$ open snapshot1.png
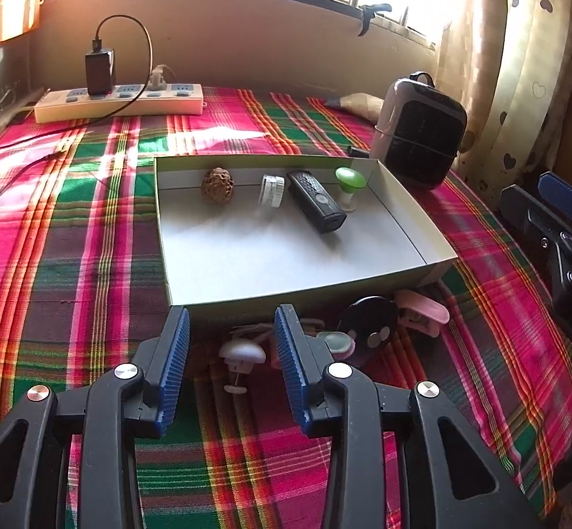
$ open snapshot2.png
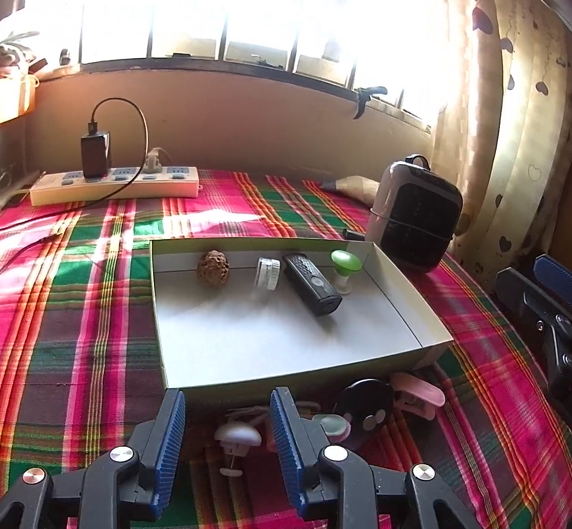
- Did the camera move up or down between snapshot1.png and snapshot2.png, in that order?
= up
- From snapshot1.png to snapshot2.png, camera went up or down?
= up
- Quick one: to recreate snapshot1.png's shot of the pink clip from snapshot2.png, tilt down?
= yes
